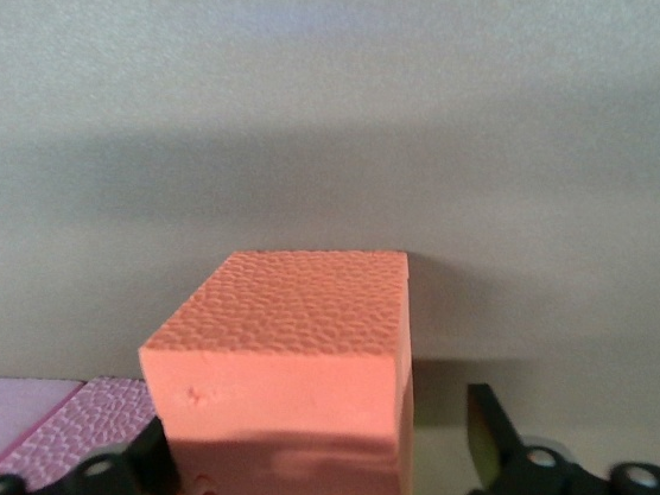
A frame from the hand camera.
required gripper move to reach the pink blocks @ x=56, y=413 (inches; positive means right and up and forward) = [-4.0, -0.3, 0.0]
